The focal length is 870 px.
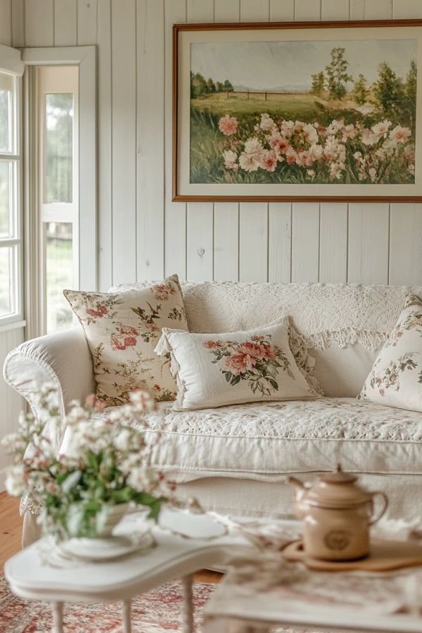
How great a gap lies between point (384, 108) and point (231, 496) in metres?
1.87

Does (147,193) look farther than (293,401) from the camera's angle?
Yes

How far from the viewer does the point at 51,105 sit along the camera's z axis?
4.17 m

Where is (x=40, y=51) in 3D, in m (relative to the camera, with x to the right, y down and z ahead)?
(-0.79, -1.23, 4.02)

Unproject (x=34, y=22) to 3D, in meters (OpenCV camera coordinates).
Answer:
(-0.82, -1.37, 4.05)

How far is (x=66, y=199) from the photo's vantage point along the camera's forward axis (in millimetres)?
4196

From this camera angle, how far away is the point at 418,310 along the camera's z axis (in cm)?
333

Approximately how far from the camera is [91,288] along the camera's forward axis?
4.10 meters

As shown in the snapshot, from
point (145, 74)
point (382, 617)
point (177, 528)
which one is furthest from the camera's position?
point (145, 74)

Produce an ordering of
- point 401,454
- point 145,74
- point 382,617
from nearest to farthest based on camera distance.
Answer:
point 382,617, point 401,454, point 145,74

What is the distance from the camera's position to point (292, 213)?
3908 mm

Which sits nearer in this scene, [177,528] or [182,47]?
[177,528]

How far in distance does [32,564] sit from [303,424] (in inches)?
54.0

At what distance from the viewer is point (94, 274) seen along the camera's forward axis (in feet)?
13.4

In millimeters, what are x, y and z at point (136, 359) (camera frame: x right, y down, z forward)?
(-288, 165, 3332)

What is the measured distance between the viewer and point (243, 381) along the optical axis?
3212 mm

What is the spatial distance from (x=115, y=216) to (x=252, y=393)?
1288 mm

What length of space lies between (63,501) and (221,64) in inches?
104

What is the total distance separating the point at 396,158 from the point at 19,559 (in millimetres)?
2656

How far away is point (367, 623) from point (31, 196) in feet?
10.3

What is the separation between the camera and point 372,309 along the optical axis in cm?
352

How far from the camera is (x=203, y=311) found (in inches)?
144

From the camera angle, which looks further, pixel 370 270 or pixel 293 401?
pixel 370 270
